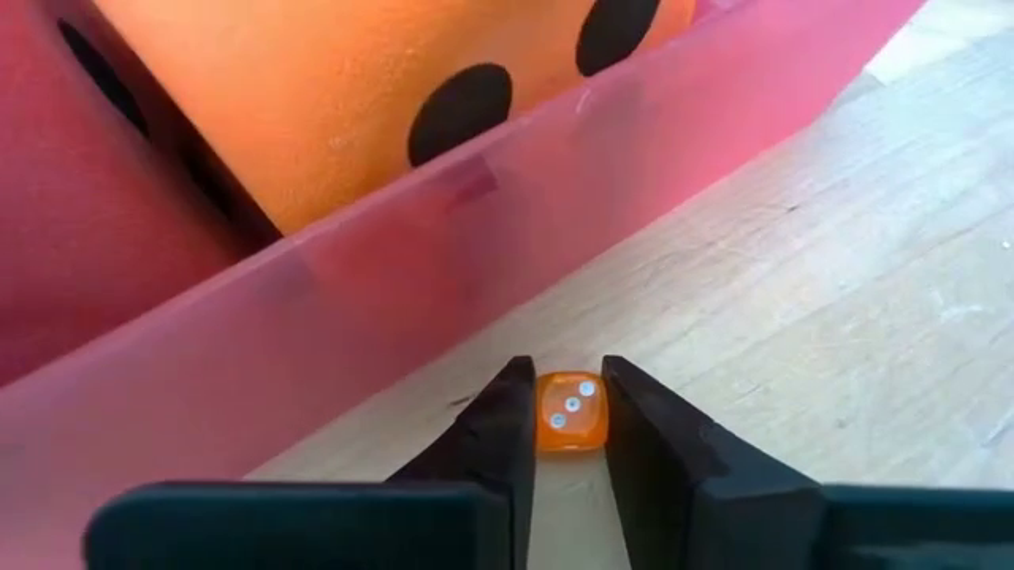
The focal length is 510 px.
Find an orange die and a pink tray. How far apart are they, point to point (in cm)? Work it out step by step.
Orange die: at (572, 429), depth ≈ 9.8 cm
Pink tray: at (181, 401), depth ≈ 7.0 cm
Offset in the image plane ≈ 5.8 cm
Depth offset = 9.8 − 7.0 = 2.8 cm
Straight-line distance = √(offset in the image plane² + depth offset²) = √(5.8² + 2.8²) = 6.4 cm
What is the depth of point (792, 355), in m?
0.131
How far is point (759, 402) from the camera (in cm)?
12.6
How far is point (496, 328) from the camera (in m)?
0.130
